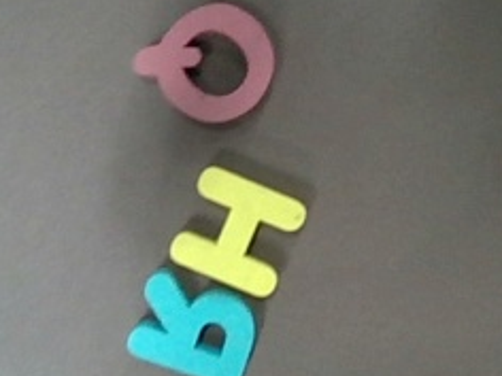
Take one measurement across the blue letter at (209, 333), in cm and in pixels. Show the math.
Real size ≈ 3.0 cm
Endpoints: (153, 315), (252, 348)
Size in the image = sqrt((252 - 153)^2 + (348 - 315)^2) = 104 px
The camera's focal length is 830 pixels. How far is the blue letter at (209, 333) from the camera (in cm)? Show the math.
Distance = focal length * real size / size in the image = 830 * 3.0 / 104 = 23.9 cm
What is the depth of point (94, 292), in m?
0.242
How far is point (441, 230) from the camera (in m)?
0.237
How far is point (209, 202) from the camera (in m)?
0.239
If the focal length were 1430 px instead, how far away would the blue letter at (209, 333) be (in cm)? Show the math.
Distance = focal length * real size / size in the image = 1430 * 3.0 / 104 = 41.2 cm
